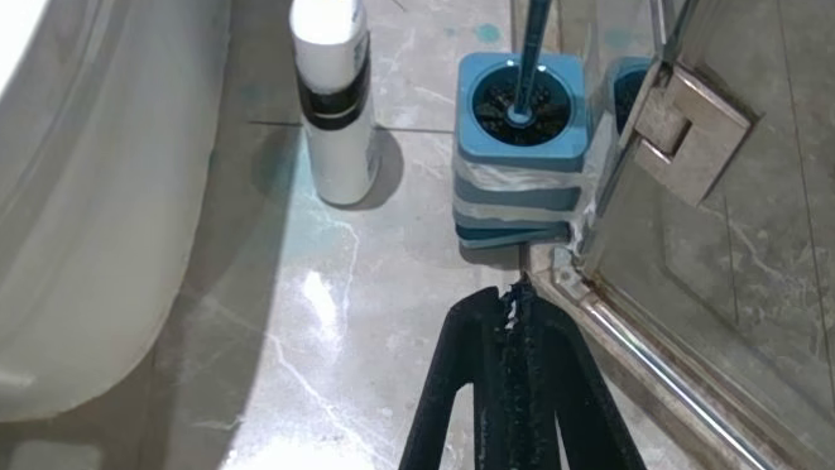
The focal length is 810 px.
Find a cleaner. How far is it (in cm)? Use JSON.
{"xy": [325, 13], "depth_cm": 57.1}
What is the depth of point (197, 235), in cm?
76.9
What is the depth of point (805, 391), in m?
0.569
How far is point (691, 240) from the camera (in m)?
0.542
